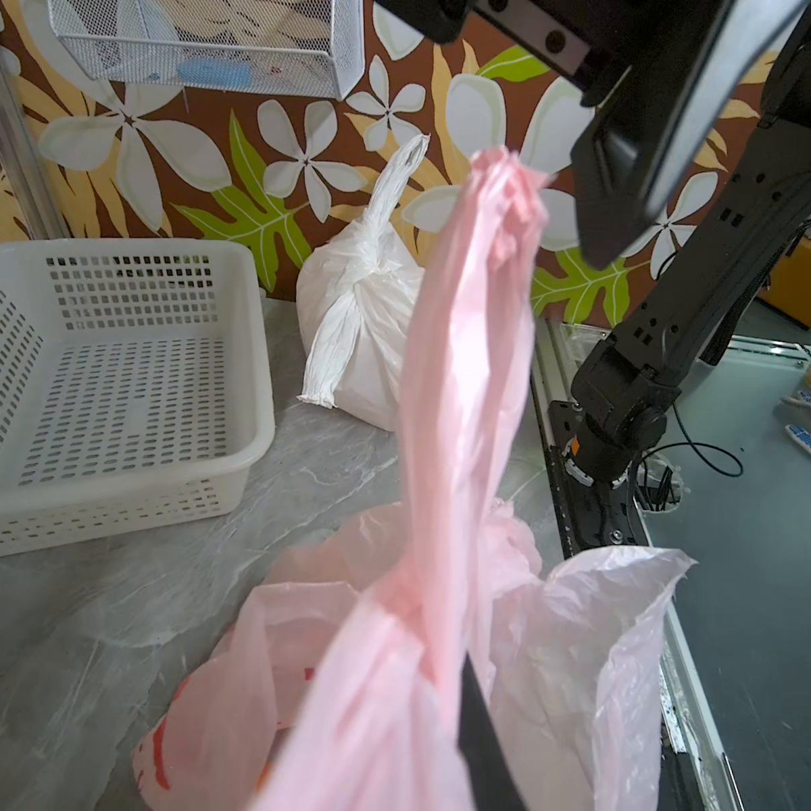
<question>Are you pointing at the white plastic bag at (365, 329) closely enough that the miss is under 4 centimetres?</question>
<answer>No.</answer>
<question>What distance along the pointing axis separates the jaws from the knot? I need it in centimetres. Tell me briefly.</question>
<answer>Roughly 44.3 centimetres ahead of the tips.</answer>
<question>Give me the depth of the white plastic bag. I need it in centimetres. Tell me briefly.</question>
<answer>Depth: 46.1 centimetres.</answer>
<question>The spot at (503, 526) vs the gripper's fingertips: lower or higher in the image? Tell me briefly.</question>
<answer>In the image, the spot at (503, 526) appears higher than the gripper's fingertips.</answer>
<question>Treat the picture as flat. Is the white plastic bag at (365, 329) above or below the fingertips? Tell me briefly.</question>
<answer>The white plastic bag at (365, 329) appears above the fingertips in the picture.</answer>
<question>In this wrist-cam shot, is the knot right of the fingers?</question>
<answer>No.</answer>
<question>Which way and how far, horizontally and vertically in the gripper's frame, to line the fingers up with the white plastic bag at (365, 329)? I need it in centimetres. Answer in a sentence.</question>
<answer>The gripper should go 6.9 centimetres left and 5.9 centimetres down.</answer>
